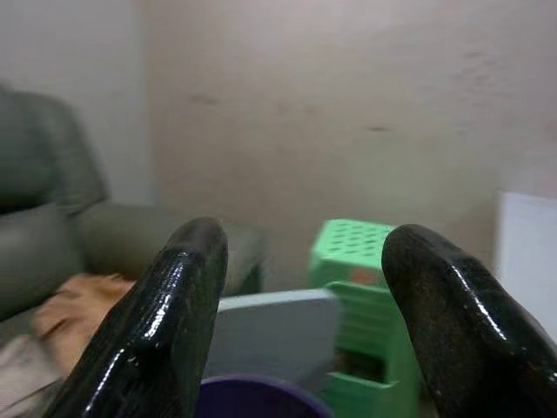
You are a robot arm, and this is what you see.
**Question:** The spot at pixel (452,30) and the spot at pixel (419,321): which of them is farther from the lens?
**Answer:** The spot at pixel (452,30) sits farther back.

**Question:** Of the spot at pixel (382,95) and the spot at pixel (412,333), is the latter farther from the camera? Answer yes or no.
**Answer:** no

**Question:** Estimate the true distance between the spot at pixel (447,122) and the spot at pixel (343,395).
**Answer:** Roughly 0.74 metres in a straight line.

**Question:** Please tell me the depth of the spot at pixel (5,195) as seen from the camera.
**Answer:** About 0.84 metres.

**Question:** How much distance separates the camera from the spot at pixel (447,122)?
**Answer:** Roughly 0.91 metres from the viewpoint.

